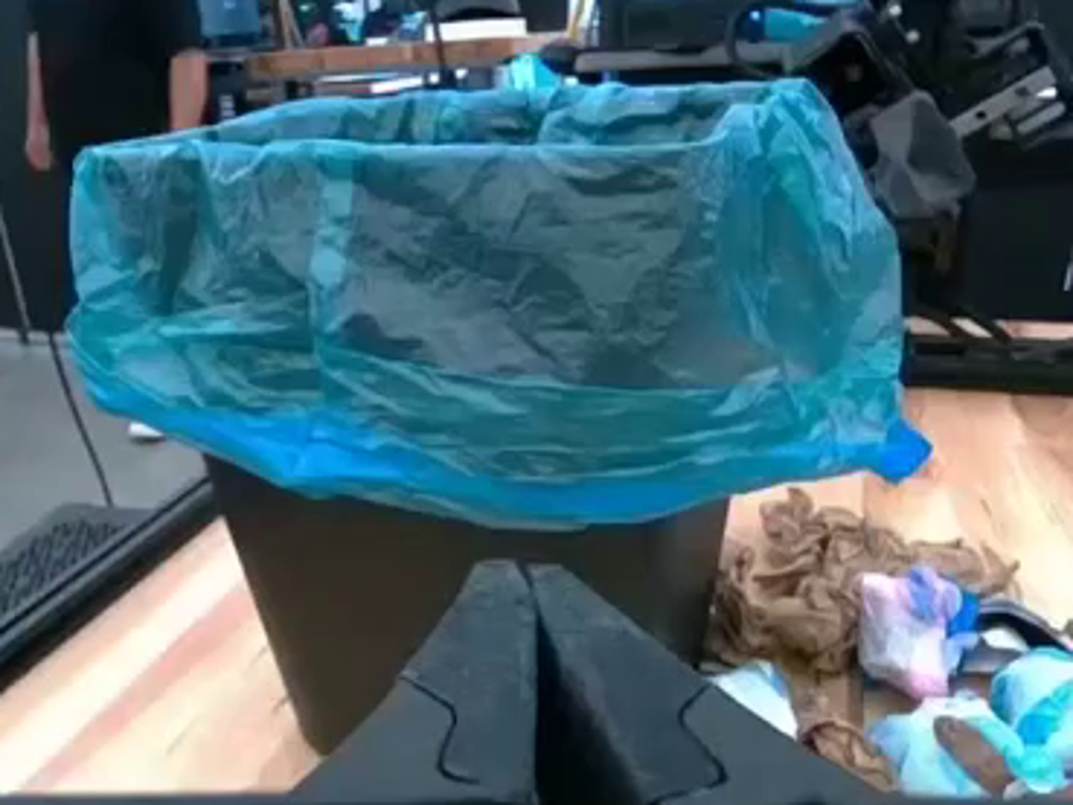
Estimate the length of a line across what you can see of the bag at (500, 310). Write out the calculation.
Physical size ≈ 23.0 cm
Edge pixels: (68, 334), (898, 288)
Apparent size = √((898 − 68)² + (334 − 288)²) = 831 px
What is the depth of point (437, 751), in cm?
6.3
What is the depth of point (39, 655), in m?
0.448
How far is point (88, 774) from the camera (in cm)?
35.8
